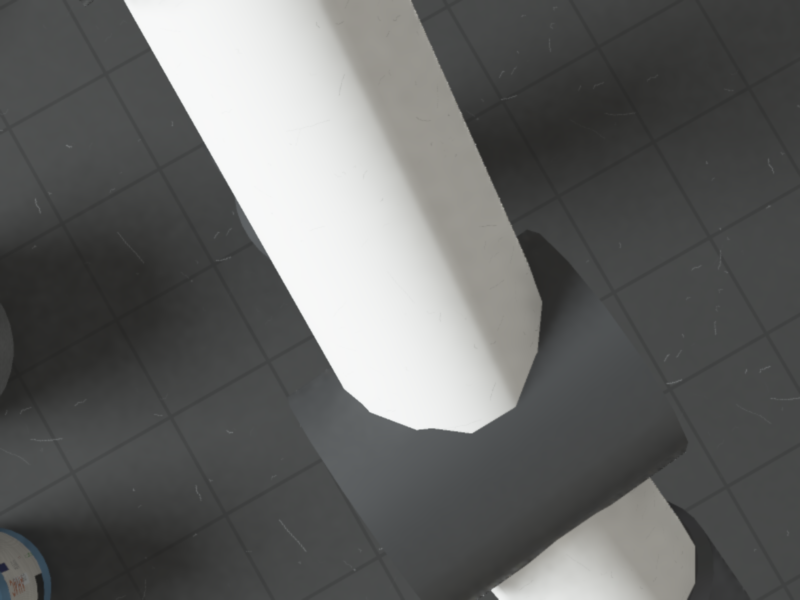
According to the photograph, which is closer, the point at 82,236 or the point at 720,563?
the point at 720,563

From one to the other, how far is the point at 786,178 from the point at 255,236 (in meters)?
0.264

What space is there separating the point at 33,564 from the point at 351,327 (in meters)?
0.468

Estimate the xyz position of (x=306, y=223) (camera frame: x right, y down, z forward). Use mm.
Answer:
(-18, -15, 303)

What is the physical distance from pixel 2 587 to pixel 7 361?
0.419 ft

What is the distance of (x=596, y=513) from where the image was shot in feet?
1.182

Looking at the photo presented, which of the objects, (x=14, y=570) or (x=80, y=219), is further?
(x=80, y=219)

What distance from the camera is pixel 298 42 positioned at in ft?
0.919

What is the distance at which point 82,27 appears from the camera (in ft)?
2.570

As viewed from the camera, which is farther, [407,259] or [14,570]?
[14,570]

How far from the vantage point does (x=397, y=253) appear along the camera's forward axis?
1.009ft

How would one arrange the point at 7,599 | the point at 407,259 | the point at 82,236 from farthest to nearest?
1. the point at 82,236
2. the point at 7,599
3. the point at 407,259

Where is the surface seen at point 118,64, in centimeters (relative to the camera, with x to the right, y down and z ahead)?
(-14.0, -11.7, 78.2)

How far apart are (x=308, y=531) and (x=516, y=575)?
16.08 inches

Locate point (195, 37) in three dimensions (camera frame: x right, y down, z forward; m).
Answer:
(-0.036, -0.047, 0.280)

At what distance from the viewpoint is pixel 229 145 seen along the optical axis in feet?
0.977

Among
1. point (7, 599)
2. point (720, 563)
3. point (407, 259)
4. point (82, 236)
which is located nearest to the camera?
point (407, 259)

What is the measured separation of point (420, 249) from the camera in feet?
1.013

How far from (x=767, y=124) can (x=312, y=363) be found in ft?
0.837

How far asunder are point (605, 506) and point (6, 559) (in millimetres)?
420

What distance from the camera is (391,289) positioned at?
1.022 ft

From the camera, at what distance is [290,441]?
770mm

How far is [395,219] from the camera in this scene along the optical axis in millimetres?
304
